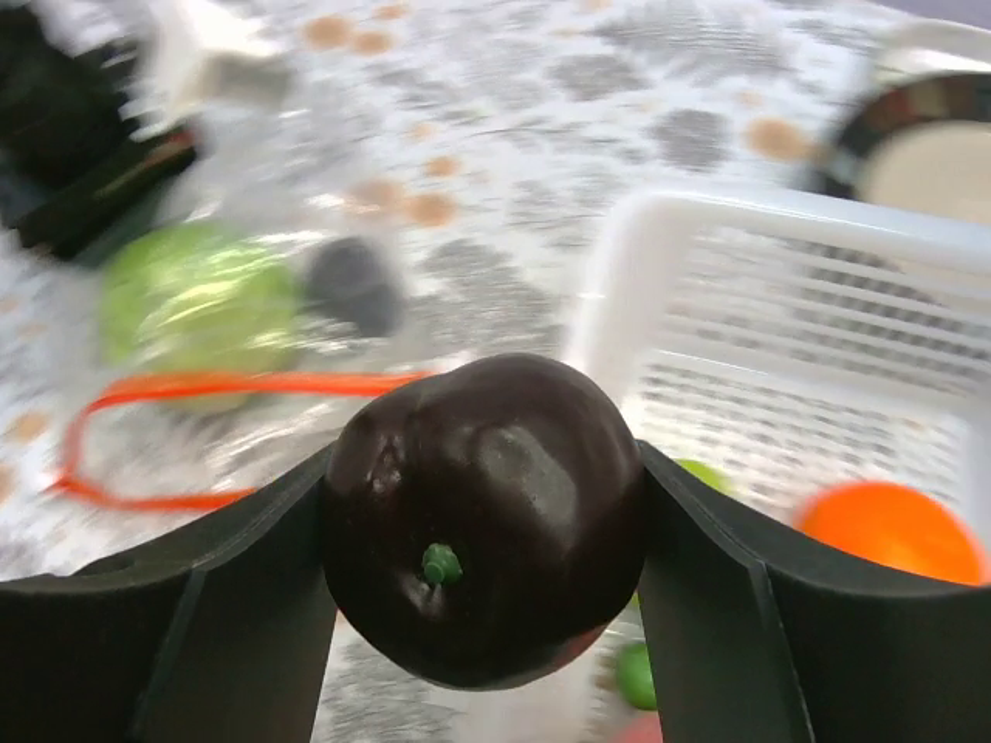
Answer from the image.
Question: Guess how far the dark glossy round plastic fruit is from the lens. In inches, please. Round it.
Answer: 4 in

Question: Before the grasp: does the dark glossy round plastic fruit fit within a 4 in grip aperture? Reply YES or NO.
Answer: YES

